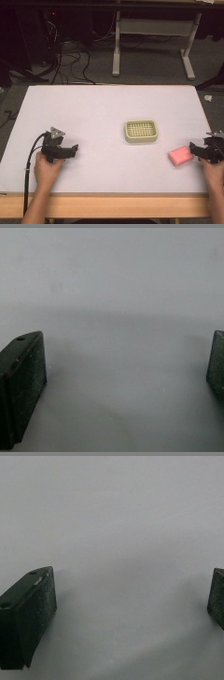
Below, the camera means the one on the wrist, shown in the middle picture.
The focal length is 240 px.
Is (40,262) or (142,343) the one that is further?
(40,262)

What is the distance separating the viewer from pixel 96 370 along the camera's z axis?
0.11 metres

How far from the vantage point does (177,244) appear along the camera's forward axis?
14.5 centimetres

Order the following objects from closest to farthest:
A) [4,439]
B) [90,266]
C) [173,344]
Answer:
[4,439]
[173,344]
[90,266]

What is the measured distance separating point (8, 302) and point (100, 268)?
52mm

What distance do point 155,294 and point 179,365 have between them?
40 millimetres

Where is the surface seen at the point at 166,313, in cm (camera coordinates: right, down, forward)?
(2.7, -1.3, 12.2)

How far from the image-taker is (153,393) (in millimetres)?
104

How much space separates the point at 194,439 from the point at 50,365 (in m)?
0.07

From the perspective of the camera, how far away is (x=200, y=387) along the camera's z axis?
10.6cm

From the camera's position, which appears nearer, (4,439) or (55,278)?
(4,439)

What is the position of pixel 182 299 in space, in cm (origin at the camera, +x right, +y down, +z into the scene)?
(3.6, -2.1, 12.6)

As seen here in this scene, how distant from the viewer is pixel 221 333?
8.8 centimetres

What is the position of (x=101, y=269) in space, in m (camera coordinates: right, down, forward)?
(-0.006, -0.039, 0.134)

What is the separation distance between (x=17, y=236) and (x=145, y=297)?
88mm

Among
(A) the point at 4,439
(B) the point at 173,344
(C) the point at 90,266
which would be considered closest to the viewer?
(A) the point at 4,439

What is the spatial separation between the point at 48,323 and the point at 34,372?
4.2 cm

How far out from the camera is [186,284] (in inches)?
5.15

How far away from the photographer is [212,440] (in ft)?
0.32

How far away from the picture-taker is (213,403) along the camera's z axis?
0.10 metres

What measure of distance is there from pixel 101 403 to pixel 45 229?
11.2 cm

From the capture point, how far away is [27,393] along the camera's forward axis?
0.245 feet

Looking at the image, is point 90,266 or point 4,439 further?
point 90,266
